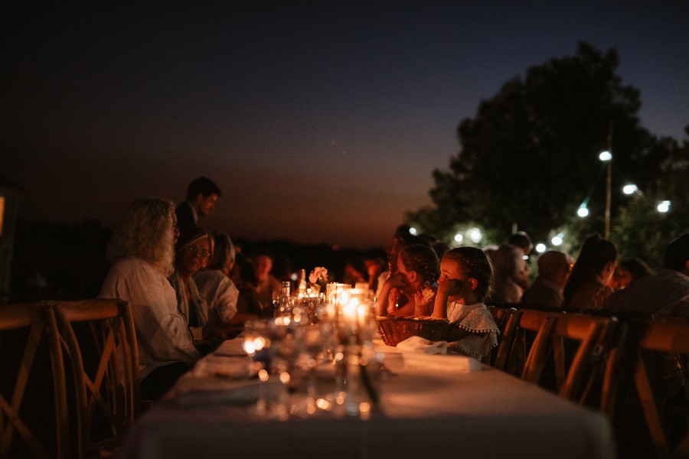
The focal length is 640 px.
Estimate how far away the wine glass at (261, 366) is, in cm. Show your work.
Opposite edges: (260, 320), (263, 411)
Physical span ~ 32.9 cm
Span in the image = sqrt((263 - 260)**2 + (411 - 320)**2) = 91 px
Distance = focal length * physical span / span in the image = 640 * 32.9 / 91 = 231.4 cm
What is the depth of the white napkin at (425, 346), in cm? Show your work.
Opposite edges: (397, 343), (447, 347)
Physical span ~ 23.6 cm
Span in the image = sqrt((447 - 397)**2 + (347 - 343)**2) = 50 px
Distance = focal length * physical span / span in the image = 640 * 23.6 / 50 = 302.1 cm
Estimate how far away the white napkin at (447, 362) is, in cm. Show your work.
Opposite edges: (403, 360), (481, 365)
Physical span ~ 31.2 cm
Span in the image = sqrt((481 - 403)**2 + (365 - 360)**2) = 78 px
Distance = focal length * physical span / span in the image = 640 * 31.2 / 78 = 256.0 cm
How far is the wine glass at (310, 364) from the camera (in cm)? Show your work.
Opposite edges: (314, 324), (303, 413)
Physical span ~ 28.1 cm
Span in the image = sqrt((314 - 303)**2 + (413 - 324)**2) = 90 px
Distance = focal length * physical span / span in the image = 640 * 28.1 / 90 = 199.8 cm
